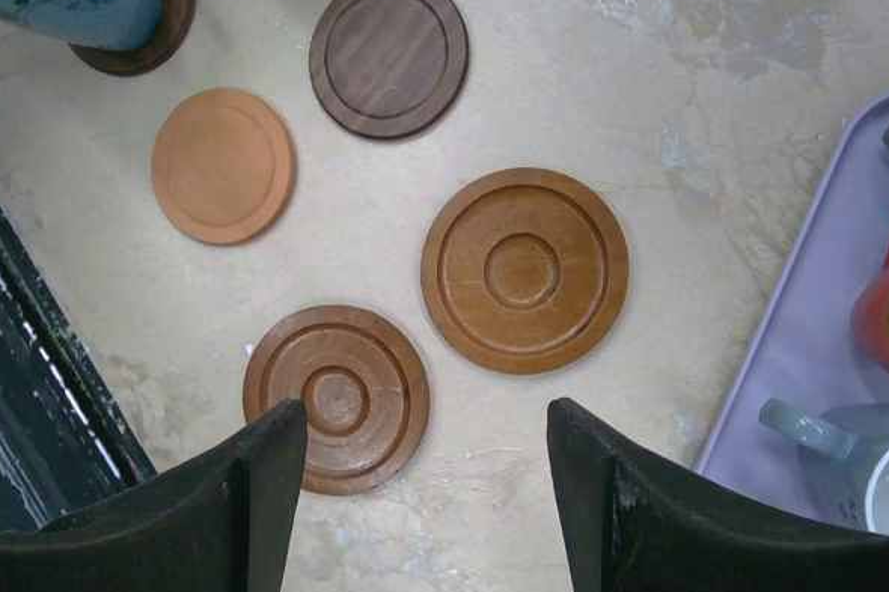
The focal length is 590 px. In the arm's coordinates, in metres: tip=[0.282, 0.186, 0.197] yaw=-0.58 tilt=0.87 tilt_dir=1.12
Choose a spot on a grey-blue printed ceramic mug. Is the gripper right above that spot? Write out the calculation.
Grey-blue printed ceramic mug: at (100, 12)
Where the gripper would land: (480, 361)
Error right in the picture ≈ -0.190 m
Error up in the picture ≈ 0.183 m
Picture right, in the arm's axes = (cos(yaw), sin(yaw)) = (cos(-0.58), sin(-0.58)) = (0.836, -0.548)
Picture up, in the arm's axes = (-sin(yaw), cos(yaw)) = (0.548, 0.836)
Move = error right * picture right + error up * picture up = -0.190 * (0.836, -0.548) + 0.183 * (0.548, 0.836) = (-0.059, 0.257) m
New position = tip + move = (0.282, 0.186) + (-0.059, 0.257) = (0.223, 0.443) m
Length of the move = sqrt((-0.059)^2 + 0.257^2) = 0.264 m
Lined up (within 0.02 m)? 0.264 >= 0.02, so no
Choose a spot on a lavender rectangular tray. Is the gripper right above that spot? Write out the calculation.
Lavender rectangular tray: at (803, 359)
Where the gripper would land: (480, 361)
Error right in the picture ≈ 0.165 m
Error up in the picture ≈ 0.002 m
Picture right, in the arm's axes = (cos(yaw), sin(yaw)) = (cos(-0.58), sin(-0.58)) = (0.836, -0.548)
Picture up, in the arm's axes = (-sin(yaw), cos(yaw)) = (0.548, 0.836)
Move = error right * picture right + error up * picture up = 0.165 * (0.836, -0.548) + 0.002 * (0.548, 0.836) = (0.139, -0.089) m
New position = tip + move = (0.282, 0.186) + (0.139, -0.089) = (0.421, 0.097) m
Length of the move = sqrt(0.139^2 + (-0.089)^2) = 0.165 m
Lined up (within 0.02 m)? 0.165 >= 0.02, so no
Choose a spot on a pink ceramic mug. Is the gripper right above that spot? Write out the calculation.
Pink ceramic mug: at (877, 314)
Where the gripper would land: (480, 361)
Error right in the picture ≈ 0.177 m
Error up in the picture ≈ 0.024 m
Picture right, in the arm's axes = (cos(yaw), sin(yaw)) = (cos(-0.58), sin(-0.58)) = (0.836, -0.548)
Picture up, in the arm's axes = (-sin(yaw), cos(yaw)) = (0.548, 0.836)
Move = error right * picture right + error up * picture up = 0.177 * (0.836, -0.548) + 0.024 * (0.548, 0.836) = (0.161, -0.077) m
New position = tip + move = (0.282, 0.186) + (0.161, -0.077) = (0.443, 0.109) m
Length of the move = sqrt(0.161^2 + (-0.077)^2) = 0.178 m
Lined up (within 0.02 m)? 0.178 >= 0.02, so no
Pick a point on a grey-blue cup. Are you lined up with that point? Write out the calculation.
Grey-blue cup: at (850, 454)
Where the gripper would land: (480, 361)
Error right in the picture ≈ 0.154 m
Error up in the picture ≈ -0.033 m
Picture right, in the arm's axes = (cos(yaw), sin(yaw)) = (cos(-0.58), sin(-0.58)) = (0.836, -0.548)
Picture up, in the arm's axes = (-sin(yaw), cos(yaw)) = (0.548, 0.836)
Move = error right * picture right + error up * picture up = 0.154 * (0.836, -0.548) + (-0.033) * (0.548, 0.836) = (0.111, -0.112) m
New position = tip + move = (0.282, 0.186) + (0.111, -0.112) = (0.393, 0.074) m
Length of the move = sqrt(0.111^2 + (-0.112)^2) = 0.158 m
Lined up (within 0.02 m)? 0.158 >= 0.02, so no
